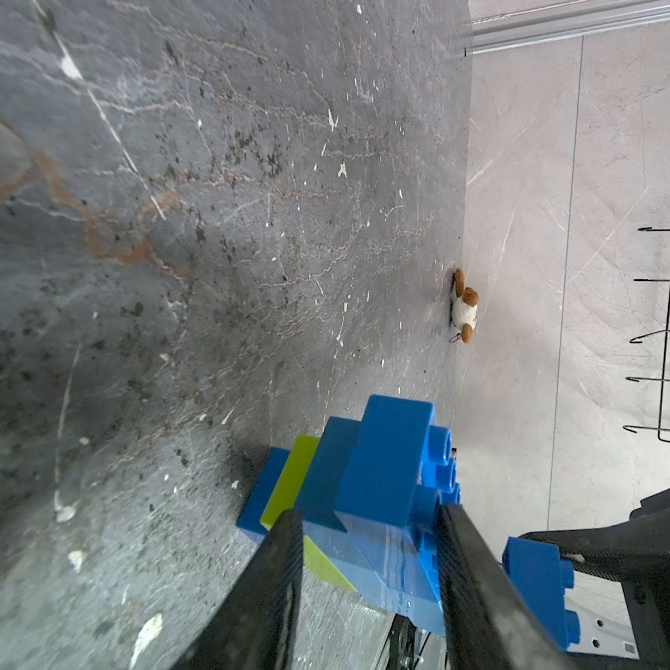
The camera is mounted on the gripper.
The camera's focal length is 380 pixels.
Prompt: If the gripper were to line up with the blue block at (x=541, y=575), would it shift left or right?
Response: Right.

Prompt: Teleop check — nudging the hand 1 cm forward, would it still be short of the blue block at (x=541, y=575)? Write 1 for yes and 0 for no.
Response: 1

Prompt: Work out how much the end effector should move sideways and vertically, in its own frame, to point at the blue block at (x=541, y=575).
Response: Right by 6.5 cm; down by 5.7 cm.

